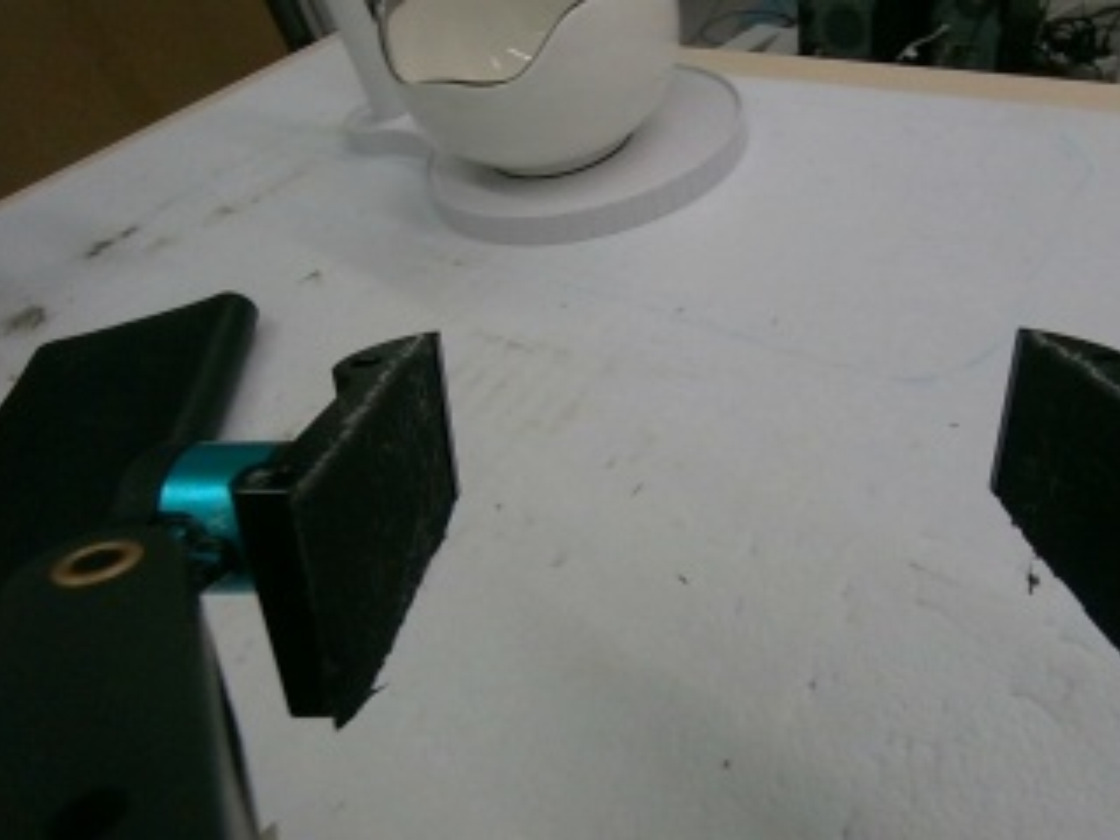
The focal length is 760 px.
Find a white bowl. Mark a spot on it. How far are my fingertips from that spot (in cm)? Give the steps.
Where the fingertips would meet: at (724, 463), depth ≈ 11.2 cm
White bowl: at (533, 78), depth ≈ 30.0 cm
Forward = object depth - fingertip depth = 30.0 - 11.2 = 18.8 cm
Right of the fingertips ≈ -6.0 cm
Down from the fingertips ≈ -14.1 cm
Straight-line distance = √(forward² + right² + down²) = √(18.8² + (-6.0)² + (-14.1)²) = 24.3 cm
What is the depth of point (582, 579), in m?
0.211
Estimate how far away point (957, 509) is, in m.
0.205
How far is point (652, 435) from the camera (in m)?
0.245
